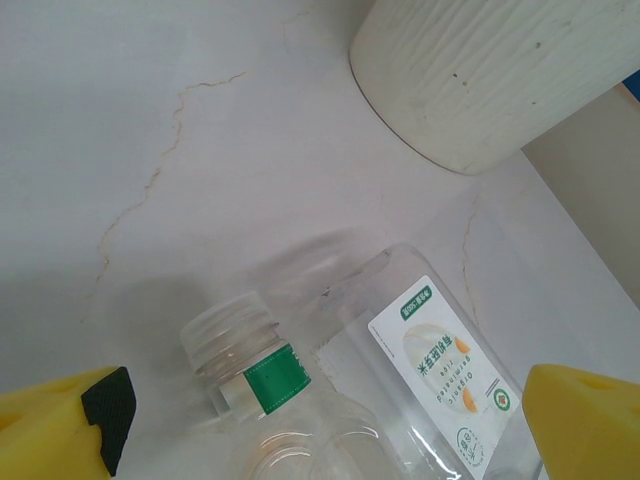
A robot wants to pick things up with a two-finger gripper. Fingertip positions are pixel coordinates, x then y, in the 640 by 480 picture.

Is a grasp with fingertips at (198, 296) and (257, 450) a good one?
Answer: Yes

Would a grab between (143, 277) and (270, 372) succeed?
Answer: No

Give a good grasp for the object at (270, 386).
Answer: [[193, 458], [263, 284]]

